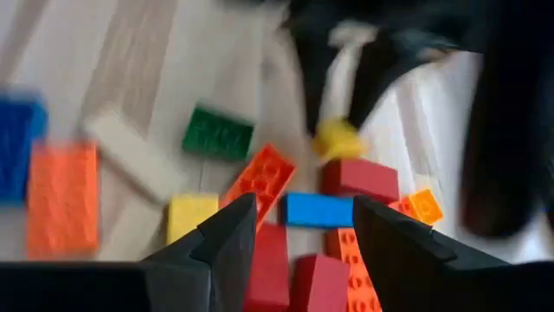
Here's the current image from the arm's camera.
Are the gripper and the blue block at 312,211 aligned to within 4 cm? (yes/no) No
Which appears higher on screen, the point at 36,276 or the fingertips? The fingertips
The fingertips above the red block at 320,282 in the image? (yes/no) Yes
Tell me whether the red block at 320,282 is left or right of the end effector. Right
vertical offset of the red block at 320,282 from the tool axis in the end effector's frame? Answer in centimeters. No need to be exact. Down: 9 cm
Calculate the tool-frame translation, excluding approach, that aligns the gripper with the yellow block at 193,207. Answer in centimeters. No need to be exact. Left: 7 cm and down: 3 cm
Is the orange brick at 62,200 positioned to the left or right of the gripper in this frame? Left
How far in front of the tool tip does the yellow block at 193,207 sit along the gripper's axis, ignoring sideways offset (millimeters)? 57 mm
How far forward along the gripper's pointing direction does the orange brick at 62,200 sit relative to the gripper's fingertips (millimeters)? 43 mm
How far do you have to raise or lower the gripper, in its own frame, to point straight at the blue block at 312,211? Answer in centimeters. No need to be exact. Down: 6 cm
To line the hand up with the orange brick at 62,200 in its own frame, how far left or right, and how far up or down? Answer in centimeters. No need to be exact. Left: 13 cm and down: 2 cm
